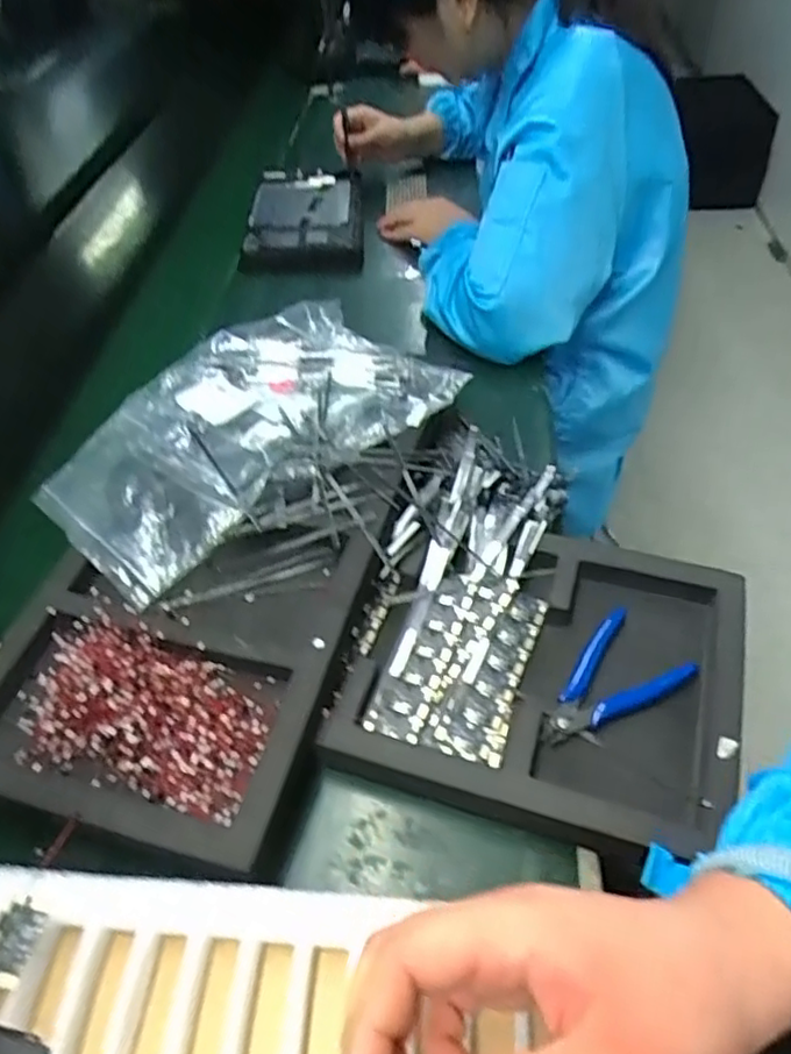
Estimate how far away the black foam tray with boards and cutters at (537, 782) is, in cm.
49.6
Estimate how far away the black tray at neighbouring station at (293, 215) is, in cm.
95.9
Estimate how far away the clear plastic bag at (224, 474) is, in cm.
62.8
